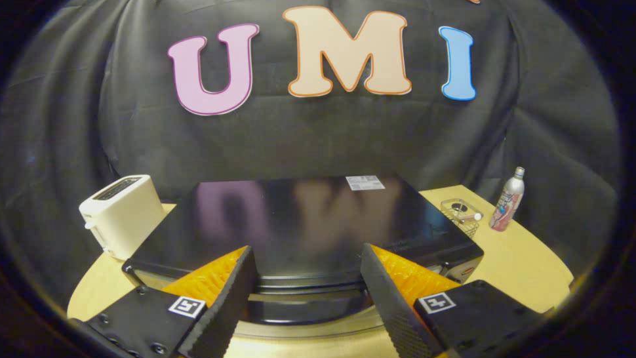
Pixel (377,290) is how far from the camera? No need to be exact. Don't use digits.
one hundred seven millimetres

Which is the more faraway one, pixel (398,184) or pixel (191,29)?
pixel (191,29)

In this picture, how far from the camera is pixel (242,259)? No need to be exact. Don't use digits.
one hundred twenty-three millimetres

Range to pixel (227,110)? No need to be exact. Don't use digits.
five hundred thirty millimetres

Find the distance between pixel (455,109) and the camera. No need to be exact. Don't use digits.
five hundred fifty-nine millimetres

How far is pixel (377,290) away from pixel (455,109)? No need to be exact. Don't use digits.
six hundred ninety-six millimetres

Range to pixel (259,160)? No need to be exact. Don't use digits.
six hundred millimetres

